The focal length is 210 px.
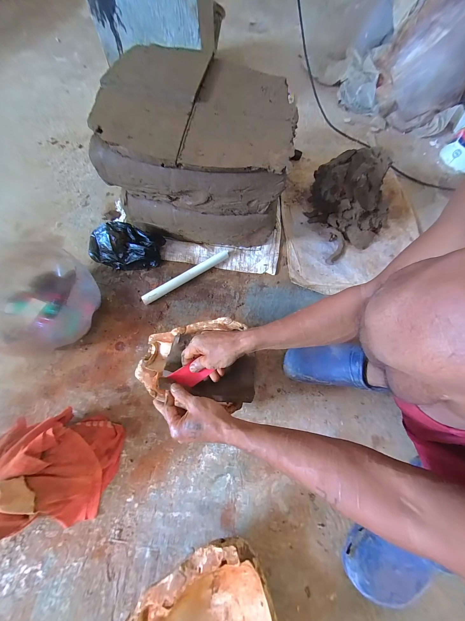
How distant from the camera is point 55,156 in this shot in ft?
2.514

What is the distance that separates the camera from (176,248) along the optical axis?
24.58 inches

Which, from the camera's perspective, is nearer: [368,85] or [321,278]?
[321,278]

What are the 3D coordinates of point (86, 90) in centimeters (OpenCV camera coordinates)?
(-68.8, -103.4, 99.4)

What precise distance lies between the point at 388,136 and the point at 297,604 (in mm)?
1437

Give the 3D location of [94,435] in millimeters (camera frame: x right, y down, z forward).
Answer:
(-270, 245, 414)

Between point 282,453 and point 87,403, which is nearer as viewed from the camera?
point 282,453

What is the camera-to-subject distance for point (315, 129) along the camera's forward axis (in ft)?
2.722

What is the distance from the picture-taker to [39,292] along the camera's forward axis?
52.8cm

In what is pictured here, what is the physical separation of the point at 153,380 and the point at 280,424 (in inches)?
11.47

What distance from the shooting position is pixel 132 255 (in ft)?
1.866

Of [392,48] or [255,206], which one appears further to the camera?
[392,48]

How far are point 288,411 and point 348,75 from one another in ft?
4.778

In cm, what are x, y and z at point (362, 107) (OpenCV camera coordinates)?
(56.6, -88.5, 92.1)

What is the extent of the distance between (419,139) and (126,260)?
1.218m

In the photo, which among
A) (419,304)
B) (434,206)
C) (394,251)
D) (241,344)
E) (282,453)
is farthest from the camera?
(434,206)

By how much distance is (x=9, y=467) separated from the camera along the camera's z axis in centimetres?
31.8

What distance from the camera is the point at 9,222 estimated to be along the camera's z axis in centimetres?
64.6

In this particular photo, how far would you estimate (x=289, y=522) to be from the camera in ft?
1.319

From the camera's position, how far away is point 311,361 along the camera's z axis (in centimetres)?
46.7

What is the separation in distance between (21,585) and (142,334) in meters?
0.454

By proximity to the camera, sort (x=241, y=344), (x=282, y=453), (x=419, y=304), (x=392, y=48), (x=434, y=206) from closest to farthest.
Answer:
(x=419, y=304), (x=282, y=453), (x=241, y=344), (x=434, y=206), (x=392, y=48)

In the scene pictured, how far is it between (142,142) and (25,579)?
78.8 centimetres
